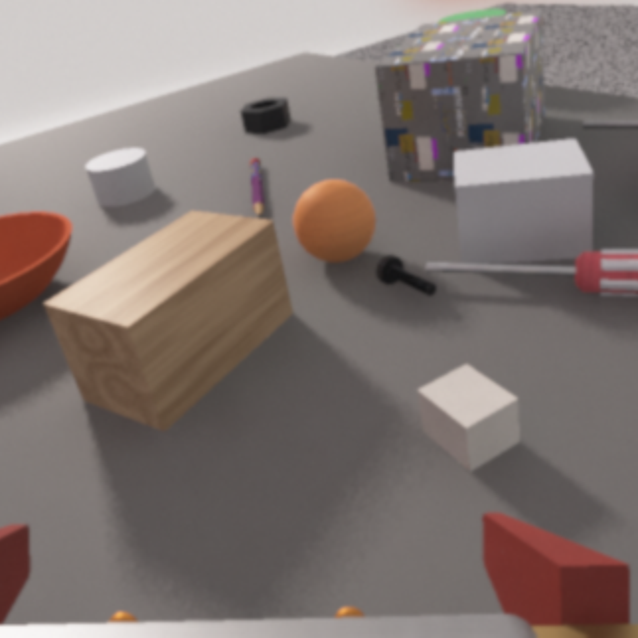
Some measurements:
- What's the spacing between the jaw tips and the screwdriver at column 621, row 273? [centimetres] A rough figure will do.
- About 20 cm from the screwdriver at column 621, row 273.
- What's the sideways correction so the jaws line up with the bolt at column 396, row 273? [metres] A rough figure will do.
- Something like 0.06 m to the right.
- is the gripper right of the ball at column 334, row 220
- No
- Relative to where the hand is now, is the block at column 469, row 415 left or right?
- right
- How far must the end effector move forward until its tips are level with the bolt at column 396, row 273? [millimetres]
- It's 171 mm.
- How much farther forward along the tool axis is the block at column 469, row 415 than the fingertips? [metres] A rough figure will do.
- The block at column 469, row 415: 0.06 m.
